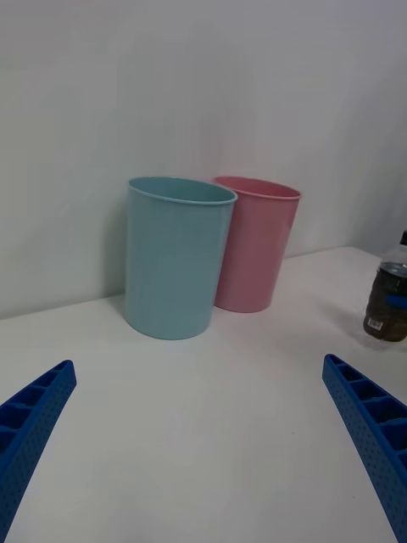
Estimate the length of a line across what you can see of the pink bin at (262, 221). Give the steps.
Actual size ≈ 25.5 cm
Opposite edges: (257, 179), (257, 310)
Apparent size = 310 − 179 = 131 px
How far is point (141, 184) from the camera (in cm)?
51.6
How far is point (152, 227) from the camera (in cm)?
42.9
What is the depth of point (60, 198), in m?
0.482
